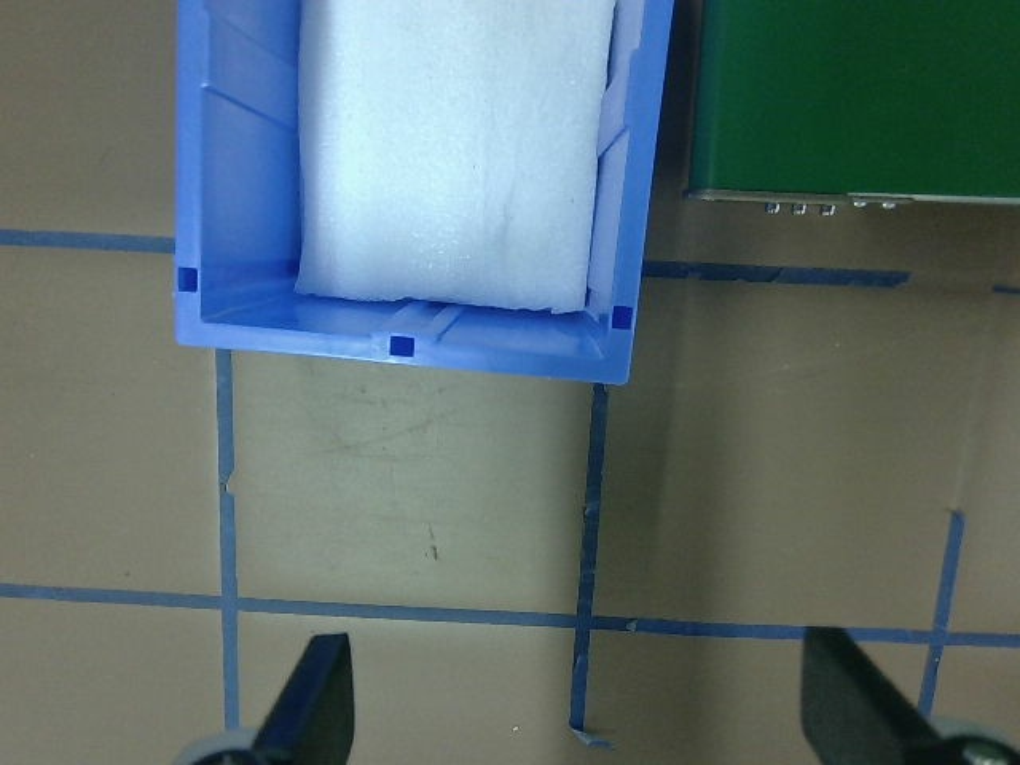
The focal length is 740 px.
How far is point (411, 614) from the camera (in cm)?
49.6
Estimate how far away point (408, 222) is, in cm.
41.4
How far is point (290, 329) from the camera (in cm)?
32.6
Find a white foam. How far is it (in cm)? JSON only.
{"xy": [451, 110], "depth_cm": 40.3}
